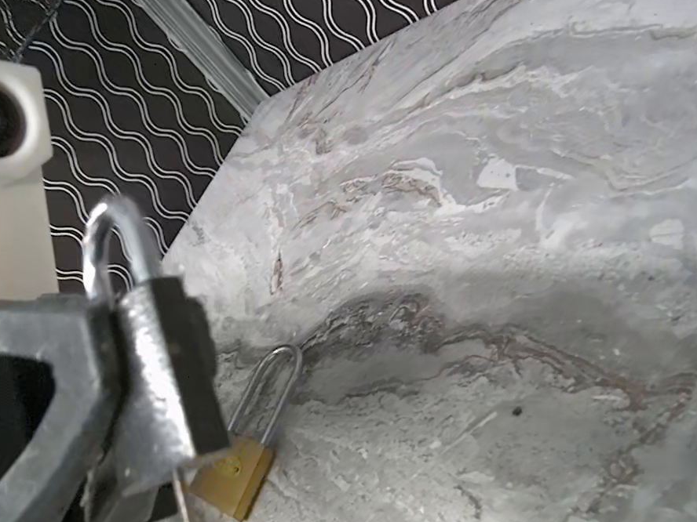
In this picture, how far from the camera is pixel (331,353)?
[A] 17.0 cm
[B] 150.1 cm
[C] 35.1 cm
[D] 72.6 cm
[C] 35.1 cm
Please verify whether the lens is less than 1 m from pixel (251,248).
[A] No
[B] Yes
[B] Yes
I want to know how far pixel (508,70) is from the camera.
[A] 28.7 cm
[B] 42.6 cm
[B] 42.6 cm
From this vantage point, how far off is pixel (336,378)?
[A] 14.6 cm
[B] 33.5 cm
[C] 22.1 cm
[B] 33.5 cm
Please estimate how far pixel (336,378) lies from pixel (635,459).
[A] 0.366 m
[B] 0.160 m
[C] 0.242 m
[B] 0.160 m
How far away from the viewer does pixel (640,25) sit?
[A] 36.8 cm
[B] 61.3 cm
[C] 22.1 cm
[A] 36.8 cm
